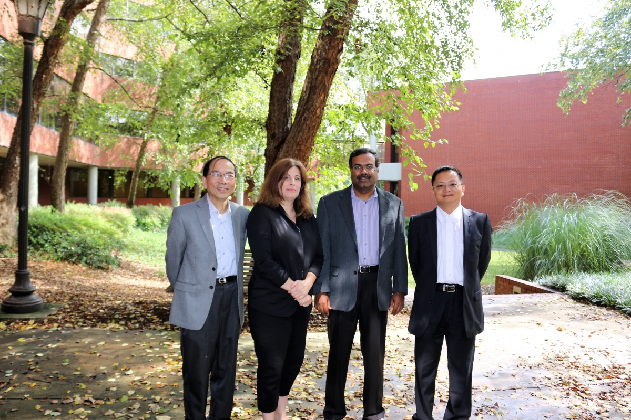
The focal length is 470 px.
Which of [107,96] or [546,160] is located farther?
[546,160]

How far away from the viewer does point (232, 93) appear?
10992 mm

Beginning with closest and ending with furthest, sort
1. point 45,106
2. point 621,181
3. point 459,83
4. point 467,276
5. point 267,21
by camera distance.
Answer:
point 467,276 → point 267,21 → point 459,83 → point 45,106 → point 621,181

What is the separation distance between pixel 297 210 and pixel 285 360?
43.8 inches

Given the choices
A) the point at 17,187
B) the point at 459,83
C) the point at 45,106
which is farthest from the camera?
the point at 45,106

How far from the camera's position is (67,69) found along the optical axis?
48.2 feet

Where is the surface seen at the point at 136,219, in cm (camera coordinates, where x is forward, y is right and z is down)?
(2283, -876, 48)

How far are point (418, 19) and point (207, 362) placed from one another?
256 inches

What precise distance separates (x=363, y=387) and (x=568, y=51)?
54.0 feet

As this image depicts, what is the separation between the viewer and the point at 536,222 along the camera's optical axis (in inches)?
468

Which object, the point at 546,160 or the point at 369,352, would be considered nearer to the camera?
the point at 369,352

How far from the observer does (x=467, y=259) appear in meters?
3.53

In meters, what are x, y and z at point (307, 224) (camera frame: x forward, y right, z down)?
(3.50, -0.06, 0.11)

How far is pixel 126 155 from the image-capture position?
23422mm

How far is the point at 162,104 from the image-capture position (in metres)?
10.7

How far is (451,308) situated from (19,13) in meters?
7.36

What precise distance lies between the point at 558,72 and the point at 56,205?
2610 cm

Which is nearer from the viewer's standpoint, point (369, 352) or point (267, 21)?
point (369, 352)

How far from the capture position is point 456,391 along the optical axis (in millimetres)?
3561

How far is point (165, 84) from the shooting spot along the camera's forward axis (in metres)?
13.1

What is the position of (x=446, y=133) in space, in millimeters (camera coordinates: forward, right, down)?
(29797, 8342, -4885)

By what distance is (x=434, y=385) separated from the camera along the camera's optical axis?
3.54 m

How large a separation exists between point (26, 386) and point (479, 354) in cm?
484
